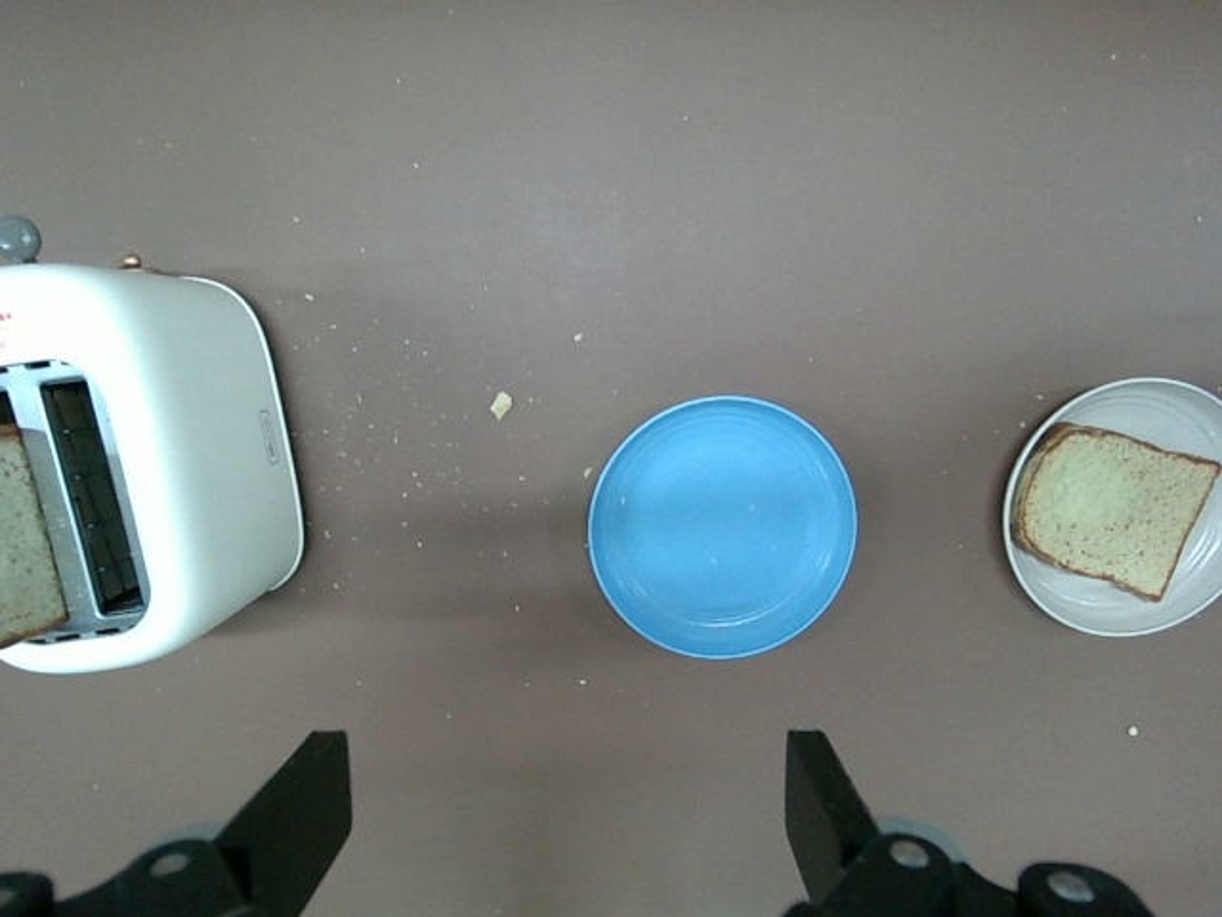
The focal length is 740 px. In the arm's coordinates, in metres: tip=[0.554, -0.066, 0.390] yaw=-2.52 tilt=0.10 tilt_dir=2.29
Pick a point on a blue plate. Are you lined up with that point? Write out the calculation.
Blue plate: pixel (722, 528)
Spot straight below the gripper: (598, 451)
Offset right in the picture ≈ 0.094 m
Offset up in the picture ≈ -0.060 m
Picture right, in the arm's axes = (cos(yaw), sin(yaw)) = (cos(-2.52), sin(-2.52)) = (-0.813, -0.582)
Picture up, in the arm's axes = (-sin(yaw), cos(yaw)) = (0.582, -0.813)
Move = offset right * picture right + offset up * picture up = 0.094 * (-0.813, -0.582) + (-0.060) * (0.582, -0.813) = (-0.111, -0.006) m
Goal = tip + move = (0.554, -0.066) + (-0.111, -0.006) = (0.443, -0.072) m
Length of the move = sqrt((-0.111)^2 + (-0.006)^2) = 0.111 m
Lined up (within 0.02 m)? 0.111 >= 0.02, so no
